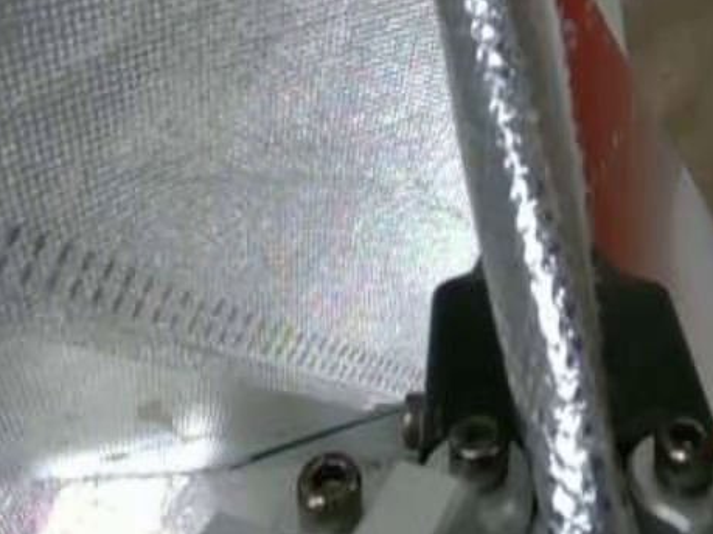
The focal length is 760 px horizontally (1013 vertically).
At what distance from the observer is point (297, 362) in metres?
0.209

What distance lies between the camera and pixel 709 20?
1.186 meters

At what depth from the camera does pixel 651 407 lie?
10.2 cm

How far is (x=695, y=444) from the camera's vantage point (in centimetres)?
9.2

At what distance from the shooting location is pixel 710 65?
3.657 feet
